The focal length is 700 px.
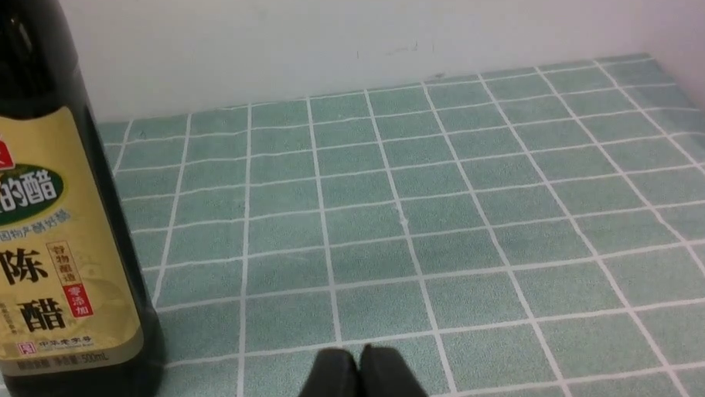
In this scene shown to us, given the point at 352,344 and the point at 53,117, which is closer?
the point at 53,117

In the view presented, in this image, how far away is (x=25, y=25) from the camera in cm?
20.3

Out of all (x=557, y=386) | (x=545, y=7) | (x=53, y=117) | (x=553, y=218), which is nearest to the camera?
(x=53, y=117)

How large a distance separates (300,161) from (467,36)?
0.173 meters

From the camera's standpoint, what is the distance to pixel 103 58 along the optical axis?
538mm

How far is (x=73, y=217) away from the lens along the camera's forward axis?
0.237m

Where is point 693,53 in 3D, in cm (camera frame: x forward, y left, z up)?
(55.5, -26.3, 11.1)

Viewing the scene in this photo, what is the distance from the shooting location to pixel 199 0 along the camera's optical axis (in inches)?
20.31

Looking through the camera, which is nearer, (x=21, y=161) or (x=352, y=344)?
(x=21, y=161)

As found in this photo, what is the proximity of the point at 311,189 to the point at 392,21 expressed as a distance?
6.59 inches

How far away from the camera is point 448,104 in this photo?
1.688 ft

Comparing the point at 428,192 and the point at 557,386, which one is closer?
the point at 557,386

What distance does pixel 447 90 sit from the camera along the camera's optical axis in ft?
1.753

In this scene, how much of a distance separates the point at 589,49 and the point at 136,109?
1.176 feet

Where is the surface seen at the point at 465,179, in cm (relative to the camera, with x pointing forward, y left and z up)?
(42.9, -6.9, 1.1)

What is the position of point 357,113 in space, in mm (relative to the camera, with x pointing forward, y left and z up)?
(520, -4, 63)

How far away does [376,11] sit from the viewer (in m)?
0.526

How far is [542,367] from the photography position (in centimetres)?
30.1

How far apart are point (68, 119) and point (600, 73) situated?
0.418 m

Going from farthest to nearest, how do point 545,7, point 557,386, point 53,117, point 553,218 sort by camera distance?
point 545,7 → point 553,218 → point 557,386 → point 53,117

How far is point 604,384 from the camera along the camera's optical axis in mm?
291

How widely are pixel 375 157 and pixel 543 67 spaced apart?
17.4 cm

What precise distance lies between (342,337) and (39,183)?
156mm
